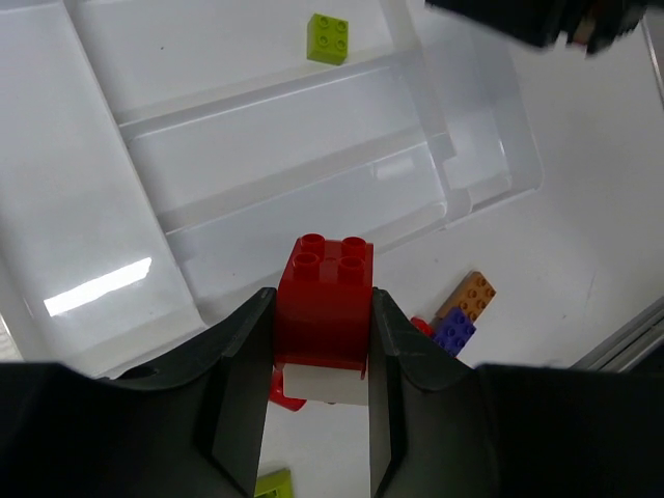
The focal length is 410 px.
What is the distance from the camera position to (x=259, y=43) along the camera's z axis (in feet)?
1.122

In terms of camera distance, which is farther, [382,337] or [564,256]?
[564,256]

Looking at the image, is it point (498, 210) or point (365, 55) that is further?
point (498, 210)

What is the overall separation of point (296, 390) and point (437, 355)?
0.251ft

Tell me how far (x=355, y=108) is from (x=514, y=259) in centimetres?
24.0

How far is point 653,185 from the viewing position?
21.14 inches

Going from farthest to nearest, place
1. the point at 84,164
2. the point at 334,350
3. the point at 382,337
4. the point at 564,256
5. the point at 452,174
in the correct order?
the point at 564,256 > the point at 452,174 > the point at 84,164 > the point at 334,350 > the point at 382,337

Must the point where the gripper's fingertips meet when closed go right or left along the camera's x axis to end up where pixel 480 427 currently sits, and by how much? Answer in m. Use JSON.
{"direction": "right", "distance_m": 0.019}

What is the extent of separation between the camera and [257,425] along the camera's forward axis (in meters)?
0.115

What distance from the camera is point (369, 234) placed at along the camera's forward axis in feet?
1.249

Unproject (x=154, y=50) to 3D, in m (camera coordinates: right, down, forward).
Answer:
(-0.137, -0.156, 0.312)

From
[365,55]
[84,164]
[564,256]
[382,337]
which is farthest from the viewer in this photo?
[564,256]

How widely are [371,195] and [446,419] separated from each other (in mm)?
344

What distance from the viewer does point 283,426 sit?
13.94 inches

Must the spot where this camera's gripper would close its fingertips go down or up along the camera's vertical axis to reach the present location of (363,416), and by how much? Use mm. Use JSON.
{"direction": "down", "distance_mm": 138}

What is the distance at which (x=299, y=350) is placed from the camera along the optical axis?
13.5 cm

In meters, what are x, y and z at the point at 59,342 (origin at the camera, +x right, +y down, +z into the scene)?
(-0.197, 0.065, 0.291)

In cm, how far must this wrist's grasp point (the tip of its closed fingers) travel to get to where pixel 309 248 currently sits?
1.9

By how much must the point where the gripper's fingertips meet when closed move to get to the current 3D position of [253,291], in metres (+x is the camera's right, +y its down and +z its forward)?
(-0.059, 0.015, 0.192)

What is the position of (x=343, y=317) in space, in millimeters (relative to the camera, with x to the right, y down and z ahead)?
(4, 21, 133)

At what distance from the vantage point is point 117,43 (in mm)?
302

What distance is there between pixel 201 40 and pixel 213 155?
0.092m

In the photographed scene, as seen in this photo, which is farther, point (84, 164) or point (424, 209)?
point (424, 209)

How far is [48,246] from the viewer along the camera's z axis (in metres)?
0.289

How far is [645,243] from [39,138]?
673 mm

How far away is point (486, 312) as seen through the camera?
1.429ft

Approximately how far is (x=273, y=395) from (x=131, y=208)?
186 mm
